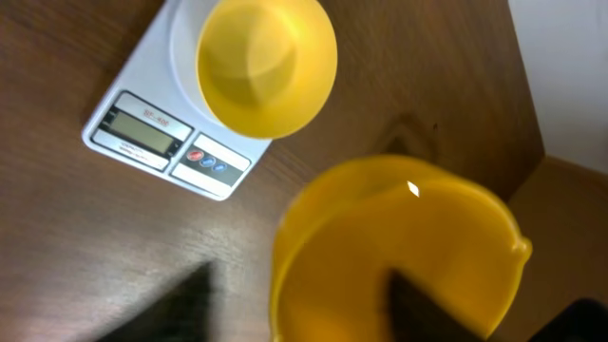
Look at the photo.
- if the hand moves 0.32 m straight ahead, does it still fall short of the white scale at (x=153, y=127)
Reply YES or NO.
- NO
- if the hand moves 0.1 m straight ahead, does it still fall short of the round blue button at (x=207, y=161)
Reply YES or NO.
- YES
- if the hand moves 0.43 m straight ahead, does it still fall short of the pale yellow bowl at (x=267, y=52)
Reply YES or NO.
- NO
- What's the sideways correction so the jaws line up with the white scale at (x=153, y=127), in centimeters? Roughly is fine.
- Left by 14 cm
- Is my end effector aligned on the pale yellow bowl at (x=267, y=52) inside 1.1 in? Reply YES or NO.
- NO
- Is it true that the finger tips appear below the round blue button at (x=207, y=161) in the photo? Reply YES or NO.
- YES
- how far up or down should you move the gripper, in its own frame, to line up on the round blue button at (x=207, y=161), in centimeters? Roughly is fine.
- Down by 6 cm
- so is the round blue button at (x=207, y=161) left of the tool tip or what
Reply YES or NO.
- YES
